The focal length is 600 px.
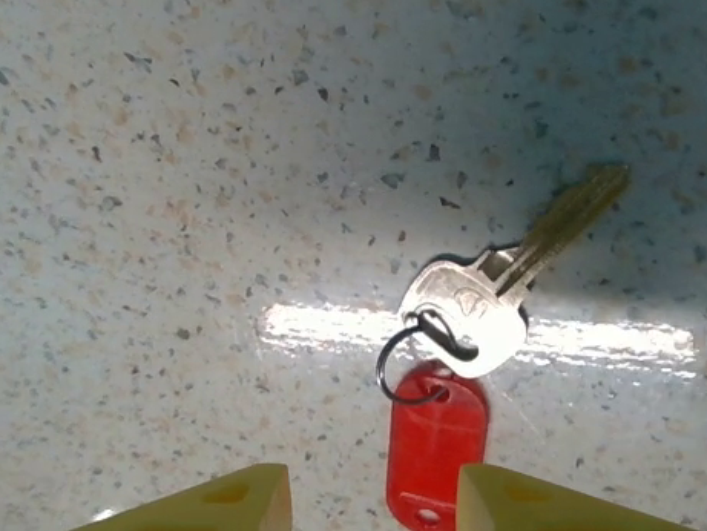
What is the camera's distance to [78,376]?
0.572 feet

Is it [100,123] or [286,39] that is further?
[100,123]

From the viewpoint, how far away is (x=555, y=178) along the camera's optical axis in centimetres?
10.7

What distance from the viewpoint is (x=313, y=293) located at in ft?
0.442

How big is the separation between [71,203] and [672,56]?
134 mm

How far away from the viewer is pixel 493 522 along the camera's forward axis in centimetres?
7.0

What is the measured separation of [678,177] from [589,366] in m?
0.040

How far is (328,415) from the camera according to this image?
0.483 ft

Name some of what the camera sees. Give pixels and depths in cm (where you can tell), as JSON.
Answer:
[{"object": "key", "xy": [482, 304], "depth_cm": 12.0}, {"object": "small dark ring", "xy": [410, 364]}, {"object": "red tag", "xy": [436, 451], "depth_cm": 13.7}]

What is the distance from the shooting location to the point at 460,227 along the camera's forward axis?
0.384 feet

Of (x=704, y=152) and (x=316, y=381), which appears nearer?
(x=704, y=152)

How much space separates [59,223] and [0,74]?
3.7 cm

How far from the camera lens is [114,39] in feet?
0.417

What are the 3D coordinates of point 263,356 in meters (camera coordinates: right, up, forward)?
(-0.022, -0.022, 0.147)

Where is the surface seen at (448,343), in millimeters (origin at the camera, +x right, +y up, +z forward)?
(20, -16, 127)

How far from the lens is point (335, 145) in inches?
4.69

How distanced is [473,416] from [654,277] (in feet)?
0.157

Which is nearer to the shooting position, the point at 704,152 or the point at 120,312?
the point at 704,152
